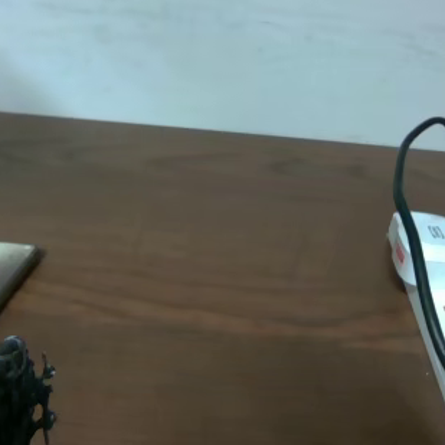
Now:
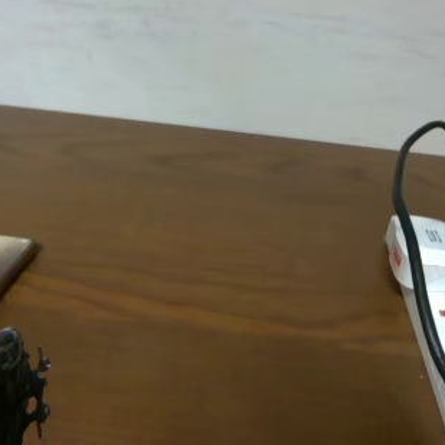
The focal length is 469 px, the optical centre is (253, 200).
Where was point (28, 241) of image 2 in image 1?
[31, 247]
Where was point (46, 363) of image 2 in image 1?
[51, 370]
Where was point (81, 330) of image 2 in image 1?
[86, 335]
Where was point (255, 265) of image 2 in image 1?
[258, 266]
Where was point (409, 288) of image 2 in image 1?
[413, 285]
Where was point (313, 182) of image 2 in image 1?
[314, 181]
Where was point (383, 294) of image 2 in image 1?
[387, 291]
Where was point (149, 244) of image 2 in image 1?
[151, 247]
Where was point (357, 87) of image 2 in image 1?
[356, 84]
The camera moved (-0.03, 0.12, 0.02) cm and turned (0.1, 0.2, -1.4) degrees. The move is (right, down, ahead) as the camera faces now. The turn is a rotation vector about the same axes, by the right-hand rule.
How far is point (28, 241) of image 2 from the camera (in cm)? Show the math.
Match in image 1: (31, 247)
Lens distortion: small
Without the rotation = (31, 247) rotated by (-0.1, -0.2, 1.4) degrees = (28, 242)
Shift in y = 242 - 241 = 1 px, too small to triangulate
Depth by eye: about 37.4 cm
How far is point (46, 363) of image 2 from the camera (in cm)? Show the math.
Match in image 1: (51, 370)
Lens distortion: small
Without the rotation = (51, 370) rotated by (-0.1, -0.2, 1.4) degrees = (45, 366)
Shift in y = 366 - 363 = 3 px, too small to triangulate
Depth by eye: about 28.7 cm
